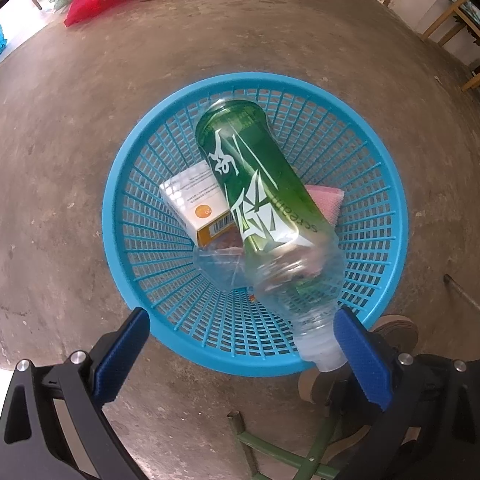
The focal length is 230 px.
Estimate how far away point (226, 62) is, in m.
0.385
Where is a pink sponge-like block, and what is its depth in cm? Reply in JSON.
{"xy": [328, 199], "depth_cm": 24.2}
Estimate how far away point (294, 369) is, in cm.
15.2
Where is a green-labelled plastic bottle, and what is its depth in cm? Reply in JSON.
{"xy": [293, 254], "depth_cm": 13.0}
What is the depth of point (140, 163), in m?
0.174
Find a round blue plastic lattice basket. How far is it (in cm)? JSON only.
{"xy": [225, 332], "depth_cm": 19.6}
